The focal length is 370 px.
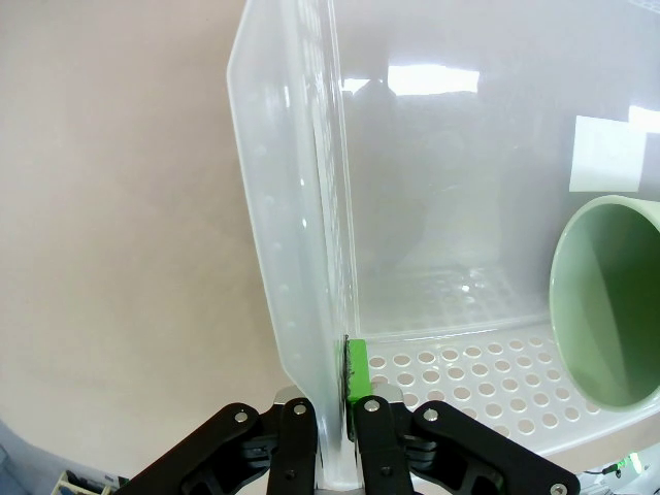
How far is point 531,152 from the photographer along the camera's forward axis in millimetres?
151

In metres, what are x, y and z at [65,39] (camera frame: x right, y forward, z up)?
(-0.130, 0.128, 0.105)

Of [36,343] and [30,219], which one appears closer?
[30,219]

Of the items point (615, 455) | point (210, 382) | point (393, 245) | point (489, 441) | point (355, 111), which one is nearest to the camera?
point (489, 441)

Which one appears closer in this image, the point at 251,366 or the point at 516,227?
the point at 516,227

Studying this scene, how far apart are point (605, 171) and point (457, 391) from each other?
5.26 inches

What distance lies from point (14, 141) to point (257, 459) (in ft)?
0.685

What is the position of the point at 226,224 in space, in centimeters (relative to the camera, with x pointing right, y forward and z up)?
(-4.8, 16.9, 1.3)

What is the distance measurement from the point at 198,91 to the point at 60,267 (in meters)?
0.141

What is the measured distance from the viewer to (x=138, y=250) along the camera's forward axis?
178 mm

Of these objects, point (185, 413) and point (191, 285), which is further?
point (185, 413)

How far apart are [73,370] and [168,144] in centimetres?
19.9

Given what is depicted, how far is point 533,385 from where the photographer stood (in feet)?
0.492

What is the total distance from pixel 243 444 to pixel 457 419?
0.191ft

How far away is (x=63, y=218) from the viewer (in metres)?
0.172

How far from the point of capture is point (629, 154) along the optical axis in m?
0.146

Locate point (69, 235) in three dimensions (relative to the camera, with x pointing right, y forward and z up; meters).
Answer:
(-0.148, 0.177, 0.010)

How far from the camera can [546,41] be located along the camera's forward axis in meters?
0.127

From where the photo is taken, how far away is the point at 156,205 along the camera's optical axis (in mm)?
166

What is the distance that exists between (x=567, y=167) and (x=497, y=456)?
14.2 cm

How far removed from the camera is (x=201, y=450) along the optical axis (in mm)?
83

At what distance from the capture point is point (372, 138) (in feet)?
0.521

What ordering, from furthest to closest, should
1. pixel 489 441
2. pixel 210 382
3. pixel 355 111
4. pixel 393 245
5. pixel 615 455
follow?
1. pixel 615 455
2. pixel 210 382
3. pixel 393 245
4. pixel 355 111
5. pixel 489 441
